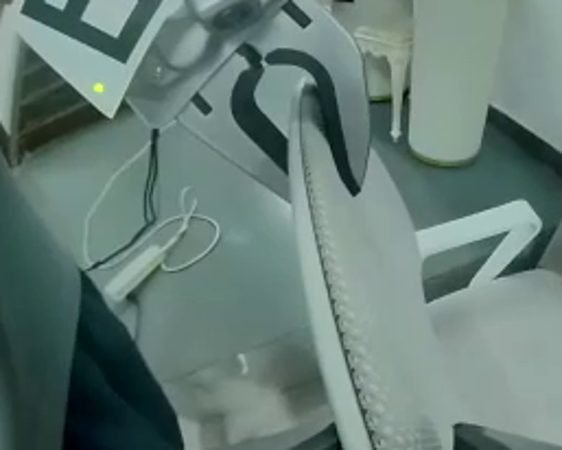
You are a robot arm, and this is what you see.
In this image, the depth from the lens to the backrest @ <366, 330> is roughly 10.8 cm.
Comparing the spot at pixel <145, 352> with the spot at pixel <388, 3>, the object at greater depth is the spot at pixel <388, 3>.
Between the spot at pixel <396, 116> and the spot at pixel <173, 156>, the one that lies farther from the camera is the spot at pixel <173, 156>.
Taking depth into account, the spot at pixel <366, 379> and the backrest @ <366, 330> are 1.7 cm apart.
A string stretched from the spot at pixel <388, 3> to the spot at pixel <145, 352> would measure 153.7 cm.
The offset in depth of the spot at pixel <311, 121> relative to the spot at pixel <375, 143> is -109.4 cm.
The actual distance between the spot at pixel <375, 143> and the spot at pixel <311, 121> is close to 118.0 cm.
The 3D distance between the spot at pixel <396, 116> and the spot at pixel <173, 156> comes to 94.3 cm.
